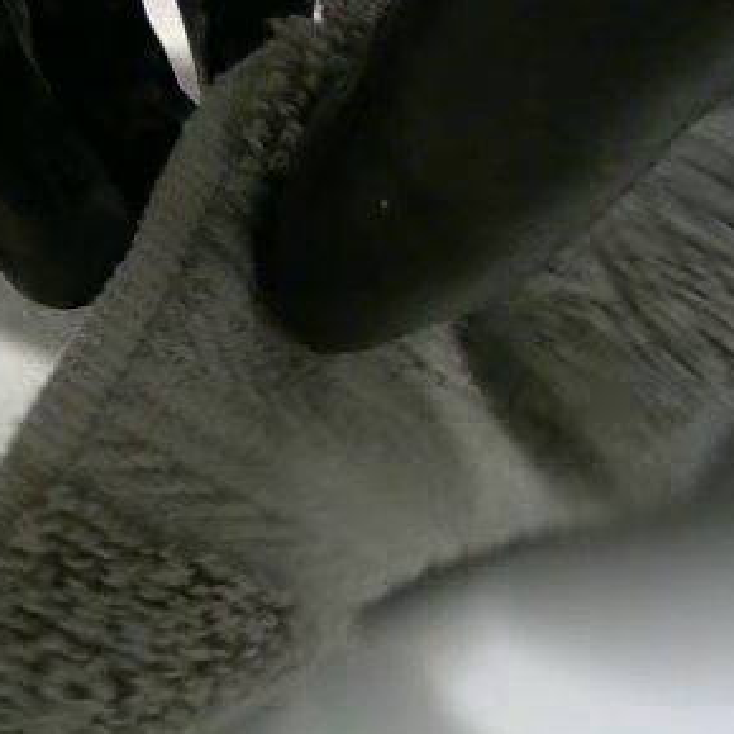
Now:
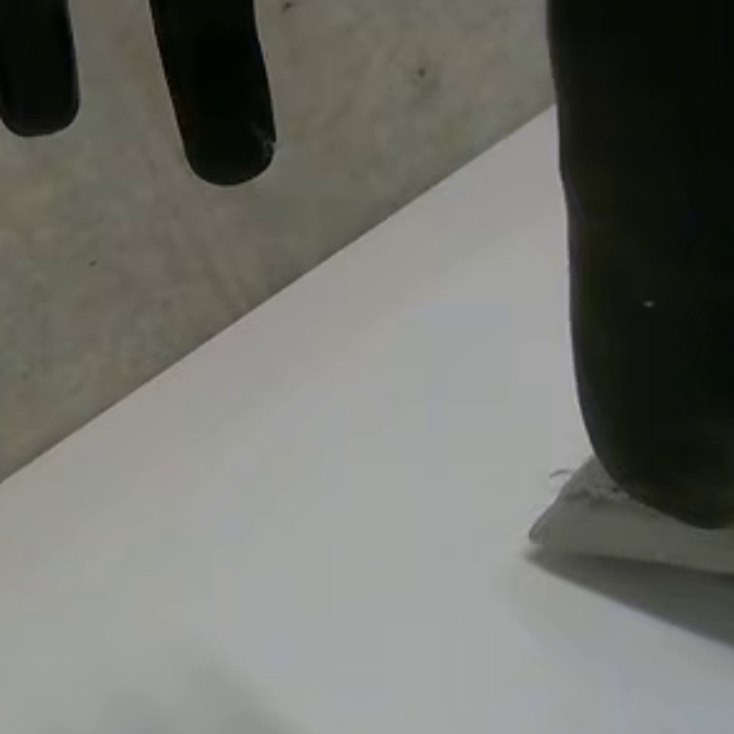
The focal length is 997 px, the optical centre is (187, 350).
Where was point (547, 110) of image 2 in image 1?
out of view
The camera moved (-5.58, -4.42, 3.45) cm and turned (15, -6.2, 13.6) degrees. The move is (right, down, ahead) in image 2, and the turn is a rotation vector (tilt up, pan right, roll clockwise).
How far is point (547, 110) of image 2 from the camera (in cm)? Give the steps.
In image 1: out of view, so can't triangulate
Depth ≈ 78.3 cm
